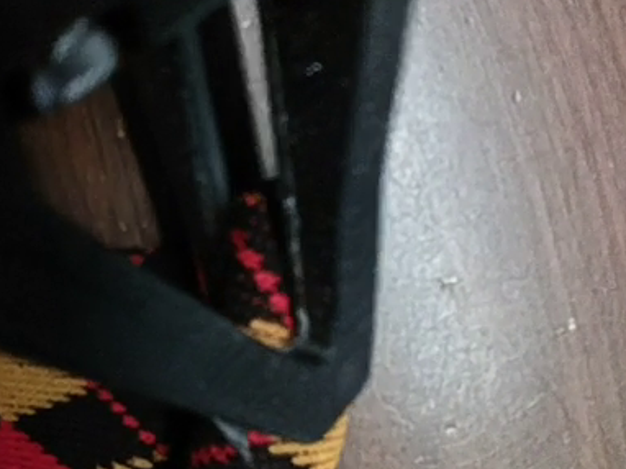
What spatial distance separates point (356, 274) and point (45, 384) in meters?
0.059

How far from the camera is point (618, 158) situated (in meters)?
0.113

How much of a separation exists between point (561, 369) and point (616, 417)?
0.083 ft

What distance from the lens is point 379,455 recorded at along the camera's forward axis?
0.106 metres

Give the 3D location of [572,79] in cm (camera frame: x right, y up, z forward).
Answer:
(5.7, 3.4, 10.9)

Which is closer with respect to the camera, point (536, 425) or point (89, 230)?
point (89, 230)

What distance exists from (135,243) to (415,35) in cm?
6.6

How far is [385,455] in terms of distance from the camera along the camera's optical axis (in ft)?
0.347

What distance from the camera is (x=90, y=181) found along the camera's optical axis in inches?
3.59

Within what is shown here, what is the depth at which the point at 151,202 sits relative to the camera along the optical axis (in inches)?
3.46

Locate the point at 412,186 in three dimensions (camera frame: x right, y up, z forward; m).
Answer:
(0.019, 0.009, 0.103)

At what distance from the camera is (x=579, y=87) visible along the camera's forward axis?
110mm

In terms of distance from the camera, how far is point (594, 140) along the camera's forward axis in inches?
4.38

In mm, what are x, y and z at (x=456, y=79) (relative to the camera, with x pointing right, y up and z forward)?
(28, 30, 104)

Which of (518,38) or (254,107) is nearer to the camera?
(254,107)

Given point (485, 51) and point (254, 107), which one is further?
point (485, 51)

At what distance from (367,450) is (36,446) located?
64 mm

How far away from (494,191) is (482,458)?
0.057 m

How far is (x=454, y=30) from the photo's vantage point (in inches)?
4.06

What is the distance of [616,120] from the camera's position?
0.112 m

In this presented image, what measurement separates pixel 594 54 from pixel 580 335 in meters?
0.062
